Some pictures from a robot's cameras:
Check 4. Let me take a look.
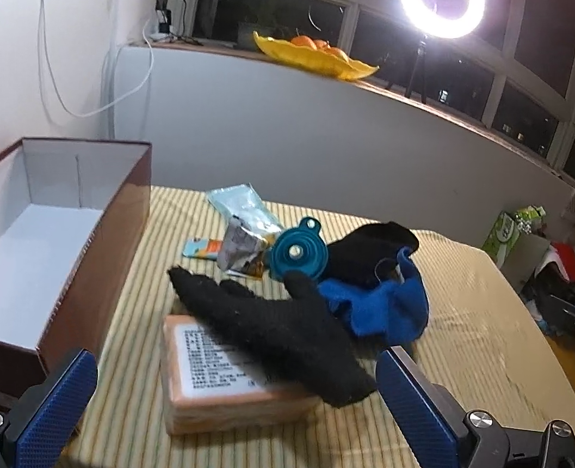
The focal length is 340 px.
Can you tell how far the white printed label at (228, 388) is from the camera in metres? 0.195
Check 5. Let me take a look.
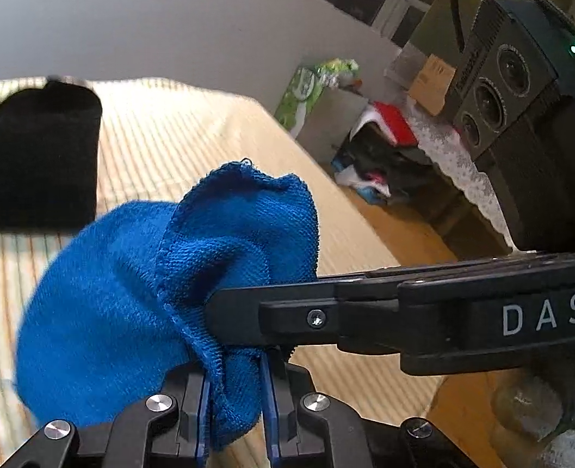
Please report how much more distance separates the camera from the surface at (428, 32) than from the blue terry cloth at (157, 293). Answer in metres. 0.767
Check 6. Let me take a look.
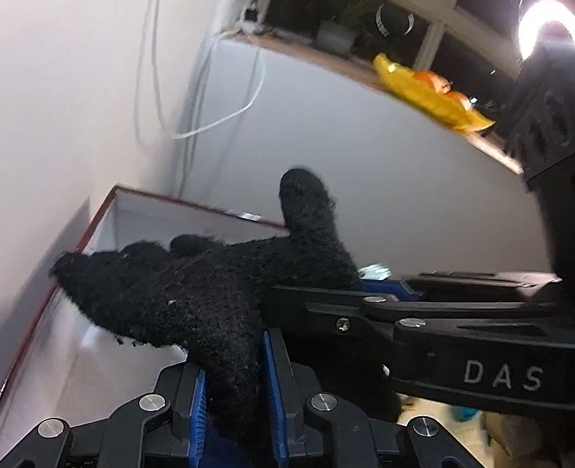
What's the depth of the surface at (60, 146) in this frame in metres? 0.172
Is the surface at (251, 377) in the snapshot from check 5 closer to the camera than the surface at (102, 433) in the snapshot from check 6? No.
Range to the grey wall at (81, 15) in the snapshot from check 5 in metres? 0.416
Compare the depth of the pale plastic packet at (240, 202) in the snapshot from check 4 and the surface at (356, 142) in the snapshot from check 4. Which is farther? surface at (356, 142) in the snapshot from check 4
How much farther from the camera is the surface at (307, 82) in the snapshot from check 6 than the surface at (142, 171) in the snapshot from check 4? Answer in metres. 0.195
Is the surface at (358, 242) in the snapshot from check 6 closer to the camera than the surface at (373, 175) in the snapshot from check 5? Yes.
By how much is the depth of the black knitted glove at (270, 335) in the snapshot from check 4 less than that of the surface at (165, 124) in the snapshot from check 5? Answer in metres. 0.111
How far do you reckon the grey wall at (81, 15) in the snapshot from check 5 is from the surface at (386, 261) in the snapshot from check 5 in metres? 0.617
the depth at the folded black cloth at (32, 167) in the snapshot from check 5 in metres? 0.166
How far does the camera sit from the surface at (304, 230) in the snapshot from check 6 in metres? 0.148
